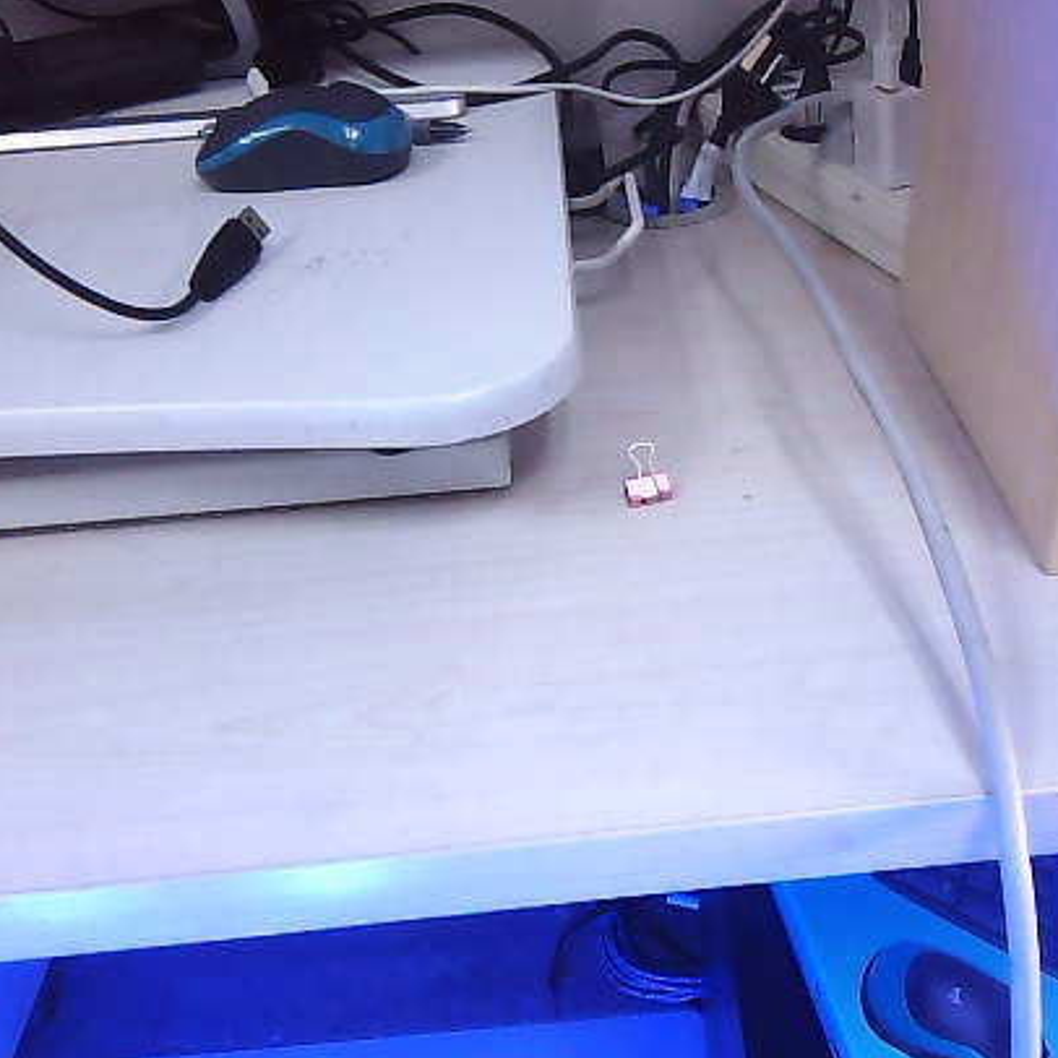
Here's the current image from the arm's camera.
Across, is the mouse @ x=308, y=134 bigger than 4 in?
Nope
